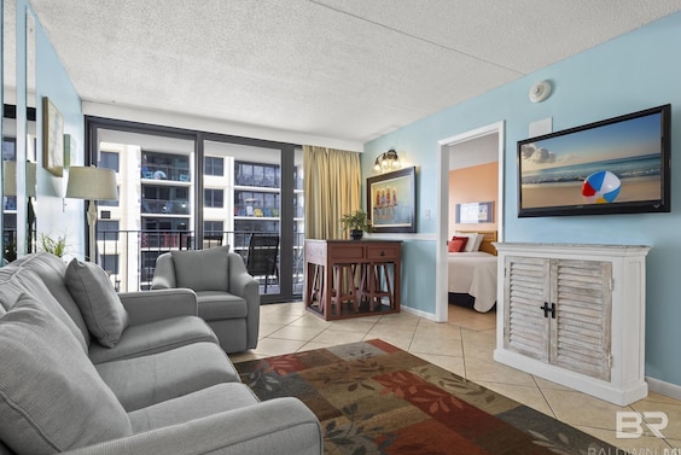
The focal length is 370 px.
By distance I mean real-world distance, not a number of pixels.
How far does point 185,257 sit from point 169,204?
3981mm

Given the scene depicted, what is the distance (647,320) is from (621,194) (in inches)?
32.1

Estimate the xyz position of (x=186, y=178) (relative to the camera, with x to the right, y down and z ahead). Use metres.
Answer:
(-2.91, -0.93, 7.09)

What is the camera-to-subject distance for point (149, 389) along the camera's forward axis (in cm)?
132

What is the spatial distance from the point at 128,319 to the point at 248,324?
0.95 m

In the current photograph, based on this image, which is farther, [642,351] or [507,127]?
[507,127]

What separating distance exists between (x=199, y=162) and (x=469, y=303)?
3.90m

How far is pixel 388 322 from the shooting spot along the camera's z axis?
401cm

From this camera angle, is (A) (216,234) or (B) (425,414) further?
(A) (216,234)

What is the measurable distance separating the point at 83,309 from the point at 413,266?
133 inches

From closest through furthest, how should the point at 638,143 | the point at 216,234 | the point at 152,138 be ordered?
the point at 638,143, the point at 152,138, the point at 216,234

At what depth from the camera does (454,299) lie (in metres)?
5.14

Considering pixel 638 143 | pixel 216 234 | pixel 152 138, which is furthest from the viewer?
pixel 216 234

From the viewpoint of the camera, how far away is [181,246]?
5.13m

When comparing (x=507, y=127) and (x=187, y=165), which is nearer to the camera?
(x=507, y=127)

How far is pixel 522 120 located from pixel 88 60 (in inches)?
140

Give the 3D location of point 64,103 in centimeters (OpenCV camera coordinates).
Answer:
(-226, -102, 311)

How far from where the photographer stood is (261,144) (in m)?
4.92

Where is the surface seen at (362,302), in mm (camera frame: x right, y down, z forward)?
(307, 1018, 4977)

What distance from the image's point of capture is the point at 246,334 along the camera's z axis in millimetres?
2952

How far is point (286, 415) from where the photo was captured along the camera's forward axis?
0.80m

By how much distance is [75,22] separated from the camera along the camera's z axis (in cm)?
244

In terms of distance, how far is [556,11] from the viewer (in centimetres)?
223
